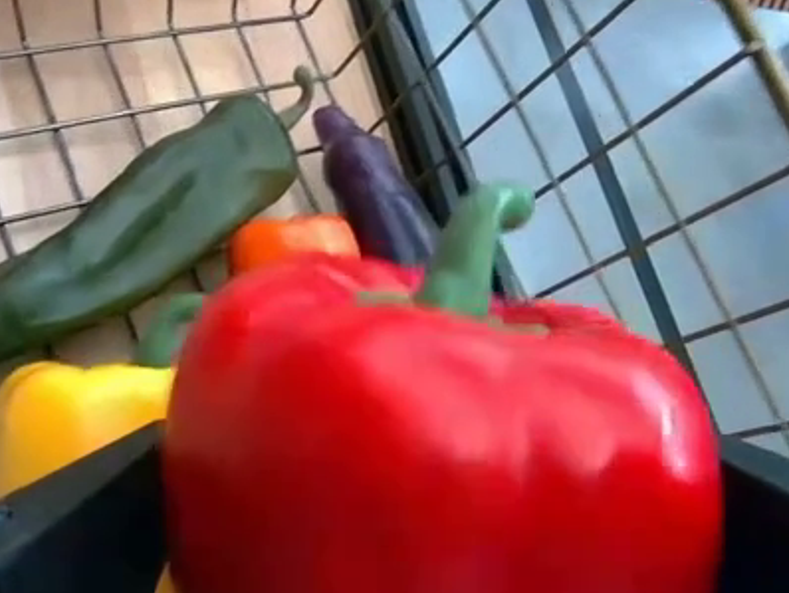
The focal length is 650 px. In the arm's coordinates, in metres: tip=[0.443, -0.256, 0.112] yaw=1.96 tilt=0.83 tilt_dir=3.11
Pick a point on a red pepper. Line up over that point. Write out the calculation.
Red pepper: pixel (445, 447)
Going straight down, the gripper lands at: (404, 459)
Gap right in the image: about -0.013 m (measured parallel to the ground, though from here the point appears right of the landing spot)
Gap up in the image: about -0.006 m
Image right, in the arm's axes = (cos(yaw), sin(yaw)) = (cos(1.96), sin(1.96)) = (-0.379, 0.925)
Image up, in the arm's axes = (-sin(yaw), cos(yaw)) = (-0.925, -0.379)
Move = gap right * image right + gap up * image up = -0.013 * (-0.379, 0.925) + (-0.006) * (-0.925, -0.379) = (0.010, -0.010) m
New position = tip + move = (0.443, -0.256) + (0.010, -0.010) = (0.453, -0.266) m
Distance to move = sqrt(0.010^2 + (-0.010)^2) = 0.014 m
Lined up before moving (within 0.02 m)? 0.014 < 0.02, so yes
